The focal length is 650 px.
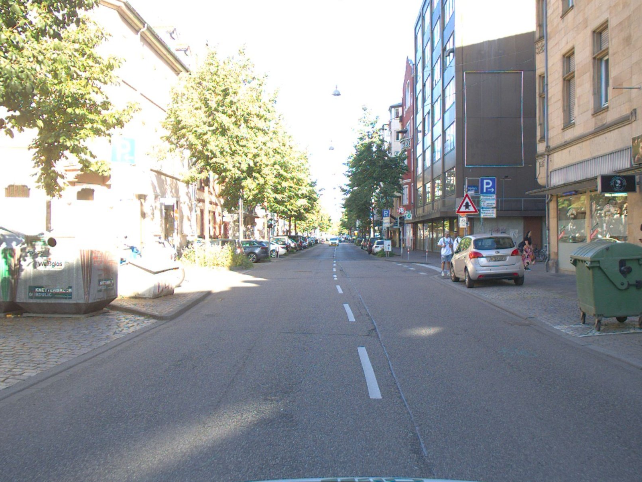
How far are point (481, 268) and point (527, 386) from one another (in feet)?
43.6

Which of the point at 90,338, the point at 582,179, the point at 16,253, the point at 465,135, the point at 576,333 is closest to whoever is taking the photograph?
the point at 90,338

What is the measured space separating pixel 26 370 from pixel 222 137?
1028 inches

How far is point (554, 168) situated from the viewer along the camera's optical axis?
2473 cm

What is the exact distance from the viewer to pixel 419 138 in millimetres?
75353

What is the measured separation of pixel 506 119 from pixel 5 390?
42.9 metres

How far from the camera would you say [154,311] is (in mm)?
12902

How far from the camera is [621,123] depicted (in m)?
18.7

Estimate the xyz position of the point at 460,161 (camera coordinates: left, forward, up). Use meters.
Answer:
(-9.77, 45.28, 5.33)

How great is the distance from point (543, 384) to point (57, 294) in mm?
9138

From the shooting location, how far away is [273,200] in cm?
6151

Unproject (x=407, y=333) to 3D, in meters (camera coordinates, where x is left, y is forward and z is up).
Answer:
(-1.40, 10.54, -1.44)

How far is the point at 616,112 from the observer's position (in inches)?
756

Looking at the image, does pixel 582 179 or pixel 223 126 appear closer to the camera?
pixel 582 179

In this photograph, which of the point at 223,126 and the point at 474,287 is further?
the point at 223,126

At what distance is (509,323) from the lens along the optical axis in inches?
471

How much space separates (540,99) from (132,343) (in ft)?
71.0

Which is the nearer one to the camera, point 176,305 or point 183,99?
point 176,305

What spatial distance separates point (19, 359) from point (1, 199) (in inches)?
970

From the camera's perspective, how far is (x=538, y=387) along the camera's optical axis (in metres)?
6.75

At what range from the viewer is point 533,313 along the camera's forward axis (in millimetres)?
13027

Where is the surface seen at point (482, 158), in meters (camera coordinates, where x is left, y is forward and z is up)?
(-11.36, 45.26, 5.52)

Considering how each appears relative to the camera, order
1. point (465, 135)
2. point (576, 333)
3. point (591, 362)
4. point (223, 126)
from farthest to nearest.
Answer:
point (465, 135) → point (223, 126) → point (576, 333) → point (591, 362)
